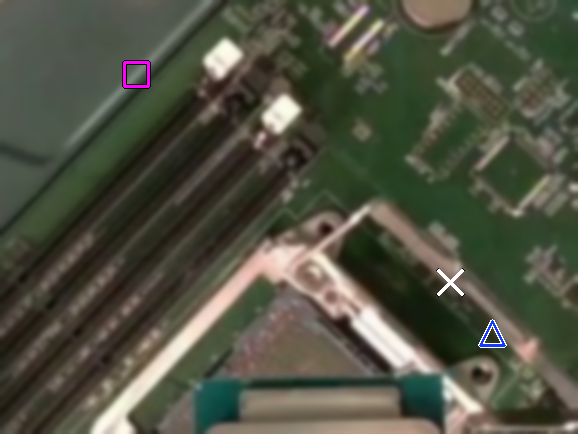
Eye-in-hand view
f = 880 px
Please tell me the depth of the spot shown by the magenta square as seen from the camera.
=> About 23.1 centimetres
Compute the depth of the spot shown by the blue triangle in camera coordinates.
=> About 23.7 centimetres
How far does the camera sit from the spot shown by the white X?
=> About 23.6 centimetres
